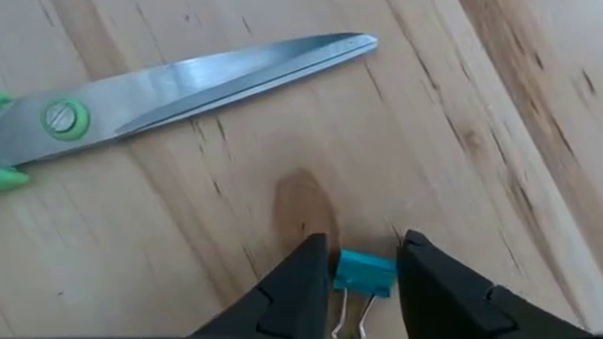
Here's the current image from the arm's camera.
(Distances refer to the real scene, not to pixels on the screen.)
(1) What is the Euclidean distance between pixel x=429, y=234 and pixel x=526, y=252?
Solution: I get 2.7 cm.
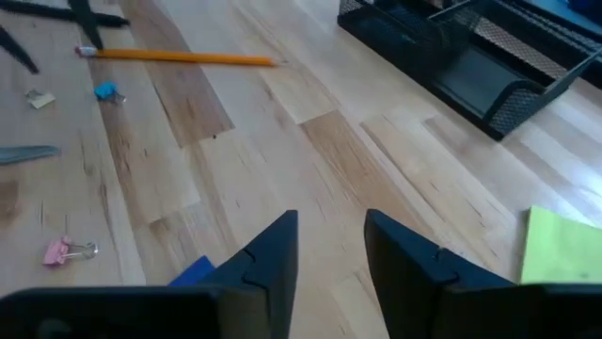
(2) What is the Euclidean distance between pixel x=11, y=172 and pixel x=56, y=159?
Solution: I get 2.7 cm.
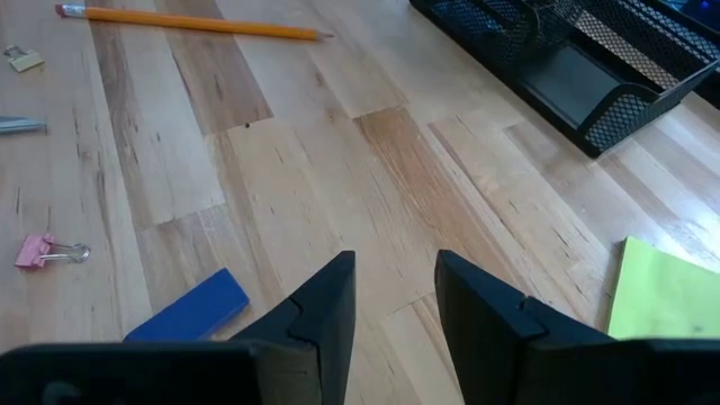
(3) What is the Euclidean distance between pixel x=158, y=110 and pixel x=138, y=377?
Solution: I get 22.2 cm.
